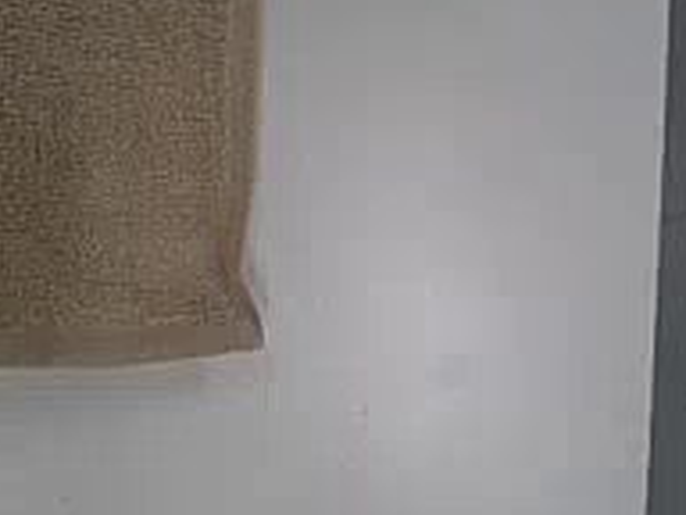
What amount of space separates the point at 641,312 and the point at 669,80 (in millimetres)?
1320

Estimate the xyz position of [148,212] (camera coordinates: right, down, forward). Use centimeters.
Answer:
(-6.2, -1.4, 24.4)

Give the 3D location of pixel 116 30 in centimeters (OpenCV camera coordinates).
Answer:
(-6.8, -6.8, 22.8)

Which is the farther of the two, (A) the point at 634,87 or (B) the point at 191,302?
(A) the point at 634,87

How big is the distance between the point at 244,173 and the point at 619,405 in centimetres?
22.3

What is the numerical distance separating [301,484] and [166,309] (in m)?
0.09

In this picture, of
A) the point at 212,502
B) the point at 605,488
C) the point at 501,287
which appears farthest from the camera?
the point at 605,488

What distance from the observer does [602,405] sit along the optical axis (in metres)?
0.37

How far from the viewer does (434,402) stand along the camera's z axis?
1.053 ft

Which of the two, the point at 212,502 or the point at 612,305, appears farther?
the point at 612,305

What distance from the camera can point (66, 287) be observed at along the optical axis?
23.3 centimetres

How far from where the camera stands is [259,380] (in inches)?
11.03

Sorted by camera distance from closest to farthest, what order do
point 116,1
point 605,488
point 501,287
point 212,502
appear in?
point 116,1 < point 212,502 < point 501,287 < point 605,488

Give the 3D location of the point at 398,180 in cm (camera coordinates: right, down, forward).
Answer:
(2.0, -2.9, 29.8)

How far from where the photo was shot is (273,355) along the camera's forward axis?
282 millimetres

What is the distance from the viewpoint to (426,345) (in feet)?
1.03

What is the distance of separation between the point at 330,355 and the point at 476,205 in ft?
0.28

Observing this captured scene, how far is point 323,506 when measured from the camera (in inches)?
11.86

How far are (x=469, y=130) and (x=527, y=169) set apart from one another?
3.3 centimetres

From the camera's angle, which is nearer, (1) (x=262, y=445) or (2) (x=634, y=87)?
(1) (x=262, y=445)

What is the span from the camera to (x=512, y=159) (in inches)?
12.69

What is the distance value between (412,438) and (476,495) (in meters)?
0.05

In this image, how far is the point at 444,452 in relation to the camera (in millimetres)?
328
